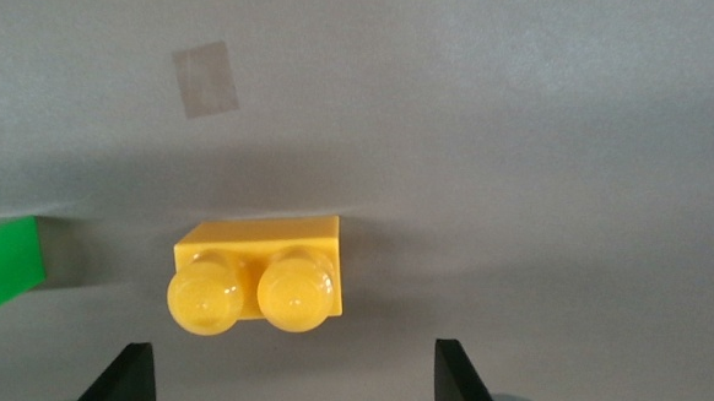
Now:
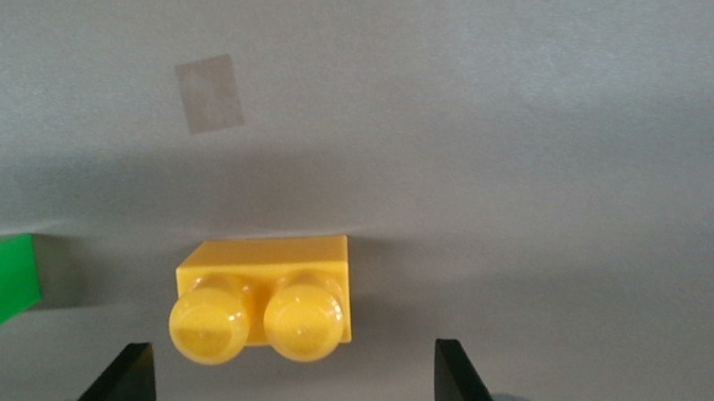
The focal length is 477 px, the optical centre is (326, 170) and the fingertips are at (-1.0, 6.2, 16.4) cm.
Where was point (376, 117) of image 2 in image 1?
[366, 100]
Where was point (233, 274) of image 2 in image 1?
[229, 250]
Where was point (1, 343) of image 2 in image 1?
[7, 321]
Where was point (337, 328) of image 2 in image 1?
[328, 300]
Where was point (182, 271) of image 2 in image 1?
[179, 248]
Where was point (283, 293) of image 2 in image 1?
[276, 267]
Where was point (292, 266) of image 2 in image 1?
[285, 243]
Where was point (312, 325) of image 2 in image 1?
[303, 297]
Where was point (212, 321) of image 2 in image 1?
[208, 294]
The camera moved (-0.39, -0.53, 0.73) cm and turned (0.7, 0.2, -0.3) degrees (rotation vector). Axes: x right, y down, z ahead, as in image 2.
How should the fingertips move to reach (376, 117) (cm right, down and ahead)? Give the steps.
Match in image 1: (366, 100)
Lens distortion: small
Without the rotation = (366, 100) rotated by (-0.7, -0.2, 0.3) degrees = (365, 106)
Parallax in x = 365 - 376 = -11 px
Pixels from centre = 365 - 326 = 39 px
Depth = (focal length * move right - pixels from centre * move ahead) / parallax = (477 * (-0.39) - 39 * 0.73) / (-11) = (-186.03 - 28.47) / (-11) = -214.5 / (-11) = 19.5 cm
Right of the camera = (x - centre x) * depth / focal length = (376 - 326) * 19.5 / 477 = 2.0 cm
Down from the camera = (y - centre y) * depth / focal length = (117 - 170) * 19.5 / 477 = -2.2 cm
From the fingertips = (right, down, depth) - fingertips = (2.0, -2.2, 19.5) - (-1.0, 6.2, 16.4) = (3.0, -8.4, 3.1) cm
Between the fingers? no
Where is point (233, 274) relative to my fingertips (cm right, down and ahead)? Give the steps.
Match in image 1: (229, 250)
Lens distortion: small
Without the rotation = (229, 250) rotated by (-0.7, -0.2, 0.3) degrees = (227, 256)
Parallax in y = 256 - 274 = -18 px
Pixels from centre = 256 - 170 = 86 px
Depth = (focal length * move down - pixels from centre * move ahead) / parallax = (477 * (-0.53) - 86 * 0.73) / (-18) = (-252.81 - 62.78) / (-18) = -315.59 / (-18) = 17.5 cm
Right of the camera = (x - centre x) * depth / focal length = (233 - 326) * 17.5 / 477 = -3.4 cm
Down from the camera = (y - centre y) * depth / focal length = (274 - 170) * 17.5 / 477 = 3.8 cm
From the fingertips = (right, down, depth) - fingertips = (-3.4, 3.8, 17.5) - (-1.0, 6.2, 16.4) = (-2.4, -2.4, 1.1) cm
Between the fingers? no
